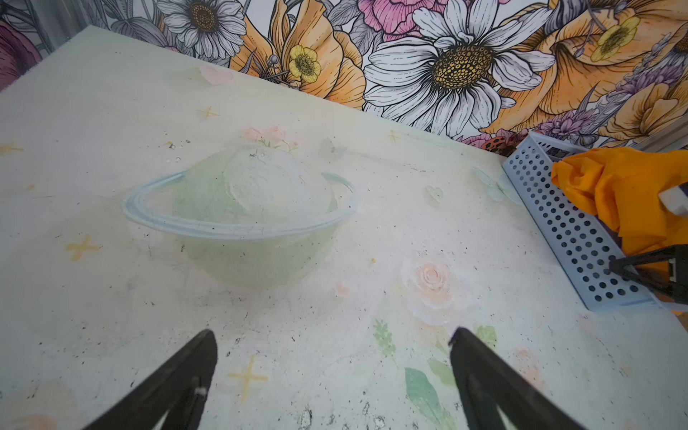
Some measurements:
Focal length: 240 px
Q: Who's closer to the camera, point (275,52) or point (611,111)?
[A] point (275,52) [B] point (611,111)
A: [A]
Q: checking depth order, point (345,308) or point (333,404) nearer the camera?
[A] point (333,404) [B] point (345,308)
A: [A]
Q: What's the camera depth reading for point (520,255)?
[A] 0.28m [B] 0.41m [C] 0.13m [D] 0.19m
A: [B]
